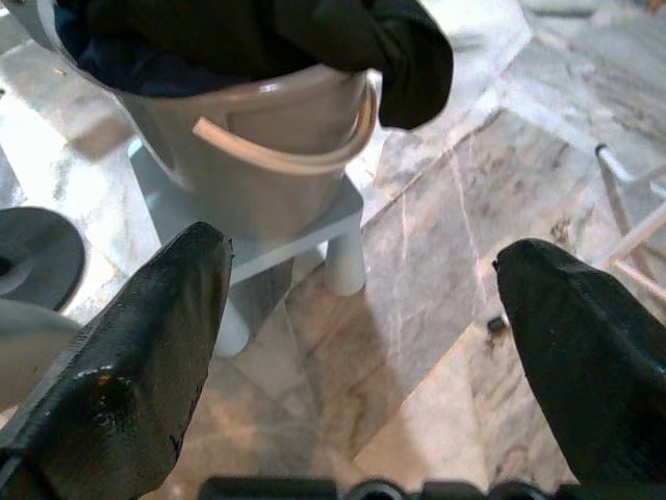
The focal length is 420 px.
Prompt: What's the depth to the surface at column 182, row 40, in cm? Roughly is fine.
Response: 28

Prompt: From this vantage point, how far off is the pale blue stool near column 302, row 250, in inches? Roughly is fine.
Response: 24

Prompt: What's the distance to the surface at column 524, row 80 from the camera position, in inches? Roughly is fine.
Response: 42

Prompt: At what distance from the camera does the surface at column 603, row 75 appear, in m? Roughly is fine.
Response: 1.09

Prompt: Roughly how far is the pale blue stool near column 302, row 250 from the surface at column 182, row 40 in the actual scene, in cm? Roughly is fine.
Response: 35

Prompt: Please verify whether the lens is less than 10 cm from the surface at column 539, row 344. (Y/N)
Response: Y

